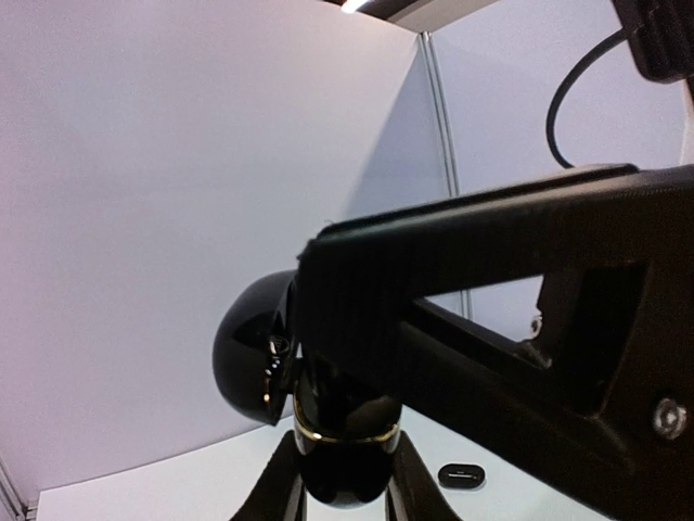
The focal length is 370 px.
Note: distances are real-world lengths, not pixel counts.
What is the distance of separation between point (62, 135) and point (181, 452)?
59.6cm

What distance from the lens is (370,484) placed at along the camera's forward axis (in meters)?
0.070

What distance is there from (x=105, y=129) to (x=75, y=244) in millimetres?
196

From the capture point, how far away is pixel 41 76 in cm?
42.5

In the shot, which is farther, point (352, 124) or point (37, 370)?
point (352, 124)

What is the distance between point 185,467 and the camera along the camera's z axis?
1.745 feet

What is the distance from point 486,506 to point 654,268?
487 millimetres

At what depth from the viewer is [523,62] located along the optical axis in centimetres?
78.4

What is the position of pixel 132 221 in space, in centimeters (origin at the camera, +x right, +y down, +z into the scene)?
(-35.0, -5.4, 54.5)

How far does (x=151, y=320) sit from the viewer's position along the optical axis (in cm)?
56.2

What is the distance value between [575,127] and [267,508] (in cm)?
93.9

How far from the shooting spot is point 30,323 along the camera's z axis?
434 millimetres

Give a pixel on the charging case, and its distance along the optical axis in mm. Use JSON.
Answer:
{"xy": [345, 461], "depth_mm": 68}

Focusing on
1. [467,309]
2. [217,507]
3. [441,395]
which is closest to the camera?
[441,395]

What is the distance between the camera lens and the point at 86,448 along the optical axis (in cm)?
47.2

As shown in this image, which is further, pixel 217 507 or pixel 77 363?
pixel 77 363

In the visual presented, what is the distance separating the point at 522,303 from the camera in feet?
3.012

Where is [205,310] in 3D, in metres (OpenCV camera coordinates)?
(-0.246, 0.100, 0.623)
